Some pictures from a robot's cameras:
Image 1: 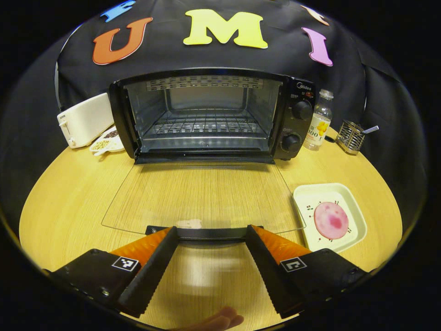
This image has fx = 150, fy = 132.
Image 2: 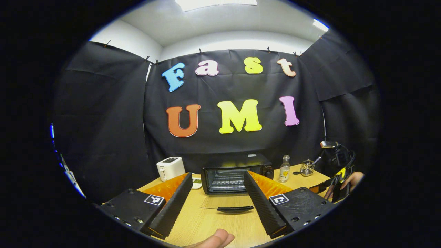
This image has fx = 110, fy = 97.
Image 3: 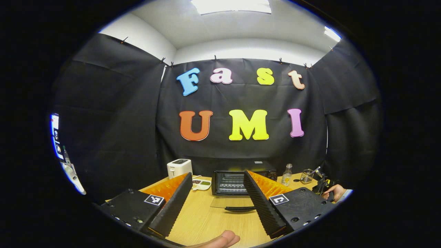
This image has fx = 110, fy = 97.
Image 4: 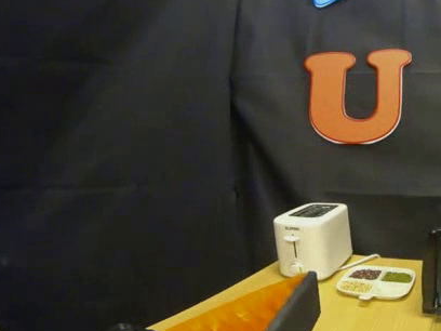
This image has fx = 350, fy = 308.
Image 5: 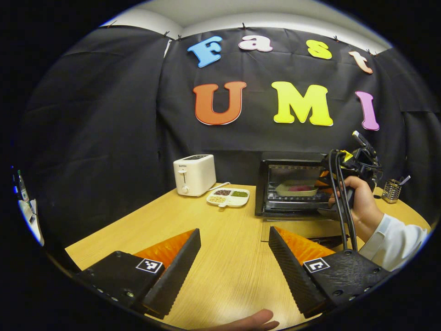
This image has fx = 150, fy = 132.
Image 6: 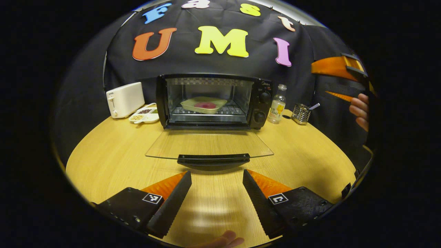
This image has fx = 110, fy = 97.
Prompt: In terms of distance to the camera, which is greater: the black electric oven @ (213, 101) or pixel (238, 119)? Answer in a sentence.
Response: Of the black electric oven @ (213, 101) and pixel (238, 119), the more distant from the viewpoint is the black electric oven @ (213, 101).

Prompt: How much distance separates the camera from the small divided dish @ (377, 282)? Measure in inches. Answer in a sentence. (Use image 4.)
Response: The camera is separated from the small divided dish @ (377, 282) by 25.1 inches.

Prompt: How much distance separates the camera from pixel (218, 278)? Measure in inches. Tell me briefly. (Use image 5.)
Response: In camera coordinates, pixel (218, 278) has a depth of 7.5 inches.

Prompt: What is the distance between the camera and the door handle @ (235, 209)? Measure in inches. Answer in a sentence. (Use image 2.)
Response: The estimated depth of the door handle @ (235, 209) from the camera is 12.9 inches.

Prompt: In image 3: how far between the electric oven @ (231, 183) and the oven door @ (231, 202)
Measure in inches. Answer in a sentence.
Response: From the electric oven @ (231, 183) to the oven door @ (231, 202) it is 6.9 inches.

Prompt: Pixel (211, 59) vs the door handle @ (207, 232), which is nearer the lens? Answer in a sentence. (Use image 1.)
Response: In the comparison between pixel (211, 59) and the door handle @ (207, 232), the closer to the camera is the door handle @ (207, 232).

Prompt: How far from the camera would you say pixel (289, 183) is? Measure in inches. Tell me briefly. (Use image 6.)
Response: Looking through the camera, pixel (289, 183) is about 7.0 inches away.

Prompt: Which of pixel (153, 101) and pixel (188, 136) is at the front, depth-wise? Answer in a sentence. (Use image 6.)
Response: Of pixel (188, 136) and pixel (153, 101), the one nearer the lens is pixel (188, 136).

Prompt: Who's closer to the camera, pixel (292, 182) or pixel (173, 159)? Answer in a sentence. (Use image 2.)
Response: The nearer to the camera, of pixel (292, 182) and pixel (173, 159), is pixel (292, 182).

